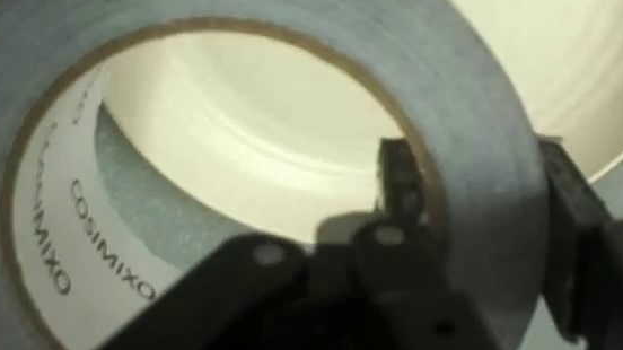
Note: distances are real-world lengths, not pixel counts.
Tell me the distance between pixel (x=450, y=77) and pixel (x=42, y=316).
Answer: approx 9.2 centimetres
Which of pixel (x=42, y=316) or pixel (x=417, y=24) is the shorter distance from the camera?
Answer: Closer: pixel (x=417, y=24)
Distance of pixel (x=564, y=322) from the lens?
Answer: It's 15.1 centimetres away.
